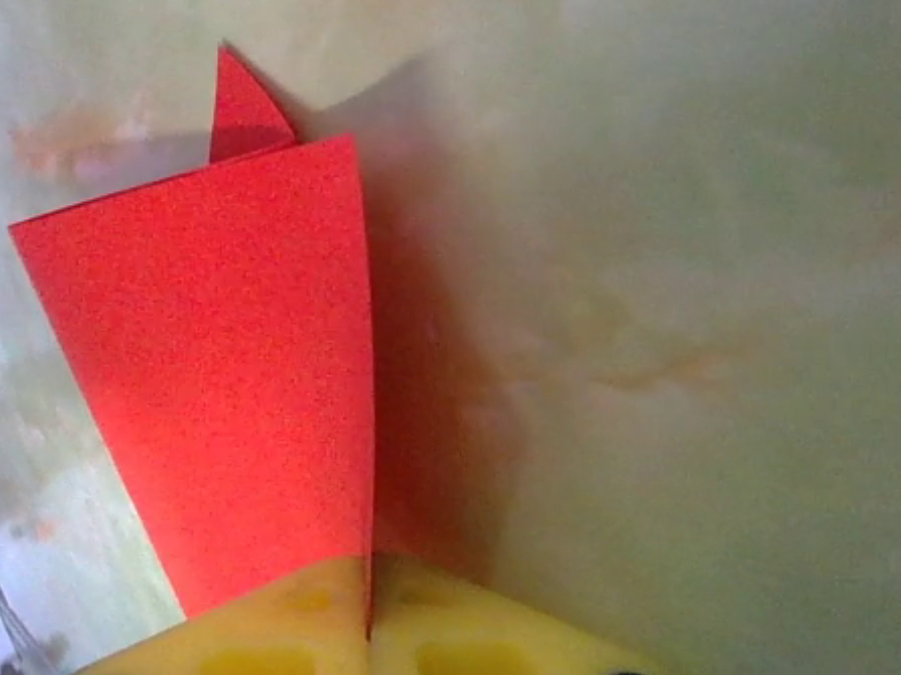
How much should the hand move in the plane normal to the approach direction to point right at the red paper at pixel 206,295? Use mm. left: 21, then up: 28
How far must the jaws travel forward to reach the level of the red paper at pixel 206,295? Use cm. 2.4
